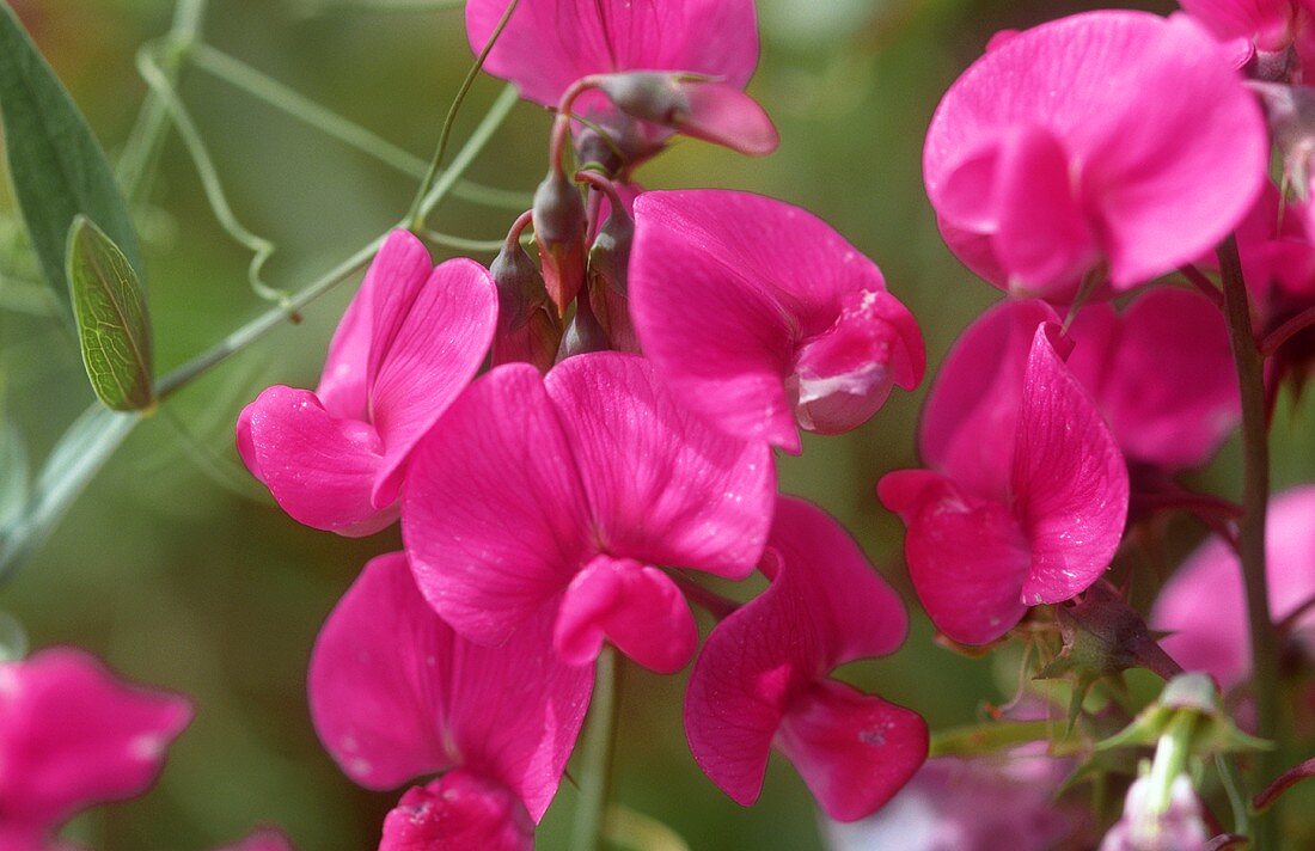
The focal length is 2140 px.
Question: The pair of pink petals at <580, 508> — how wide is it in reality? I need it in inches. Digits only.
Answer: 1.0

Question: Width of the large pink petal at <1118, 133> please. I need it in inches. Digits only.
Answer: 0.8

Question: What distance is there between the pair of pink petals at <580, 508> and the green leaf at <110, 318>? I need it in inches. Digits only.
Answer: 1.6

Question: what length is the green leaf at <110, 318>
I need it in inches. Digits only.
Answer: 0.6

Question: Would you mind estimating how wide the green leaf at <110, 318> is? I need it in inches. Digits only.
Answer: 0.2

